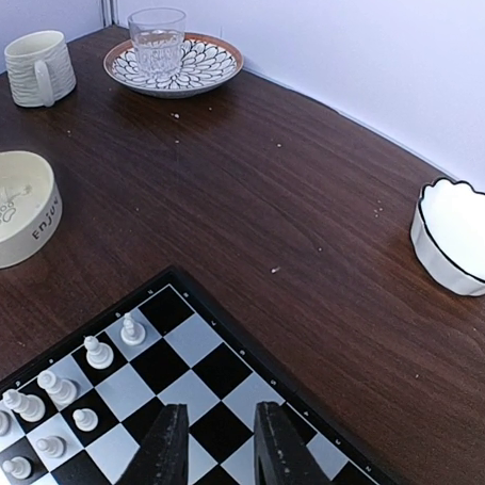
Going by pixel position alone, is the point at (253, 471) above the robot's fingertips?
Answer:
no
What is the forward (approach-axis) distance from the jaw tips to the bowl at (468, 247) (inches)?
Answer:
roughly 9.3 in
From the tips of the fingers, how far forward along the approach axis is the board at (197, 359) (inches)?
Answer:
roughly 4.9 in
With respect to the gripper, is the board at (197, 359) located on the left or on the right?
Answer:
left
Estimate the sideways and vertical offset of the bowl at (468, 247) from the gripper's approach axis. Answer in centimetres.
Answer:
right 27.9 cm, down 7.0 cm
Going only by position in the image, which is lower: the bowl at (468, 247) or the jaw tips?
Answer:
the jaw tips
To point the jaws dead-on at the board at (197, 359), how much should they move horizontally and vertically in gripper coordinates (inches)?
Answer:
left 0.6 in, down 3.9 in
